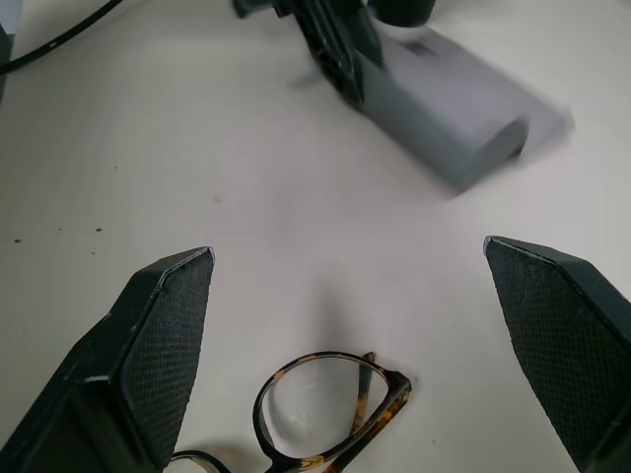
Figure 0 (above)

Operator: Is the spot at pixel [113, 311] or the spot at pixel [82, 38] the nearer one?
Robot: spot at pixel [113, 311]
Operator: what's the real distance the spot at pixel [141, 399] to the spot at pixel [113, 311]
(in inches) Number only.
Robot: 0.6
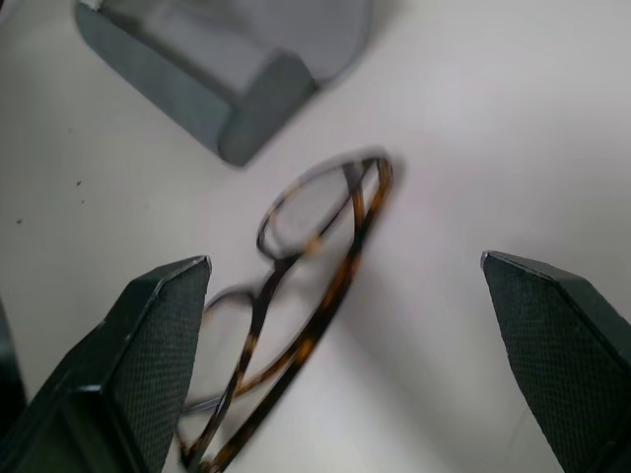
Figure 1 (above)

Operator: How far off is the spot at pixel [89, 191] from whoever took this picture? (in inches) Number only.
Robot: 8.3
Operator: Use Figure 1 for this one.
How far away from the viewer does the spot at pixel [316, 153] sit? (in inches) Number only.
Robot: 6.8
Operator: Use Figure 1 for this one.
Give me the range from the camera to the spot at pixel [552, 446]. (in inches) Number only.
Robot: 2.8
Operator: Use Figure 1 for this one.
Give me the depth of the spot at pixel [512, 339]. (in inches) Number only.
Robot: 3.4
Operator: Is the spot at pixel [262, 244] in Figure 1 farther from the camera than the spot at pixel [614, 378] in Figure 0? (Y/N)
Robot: Y
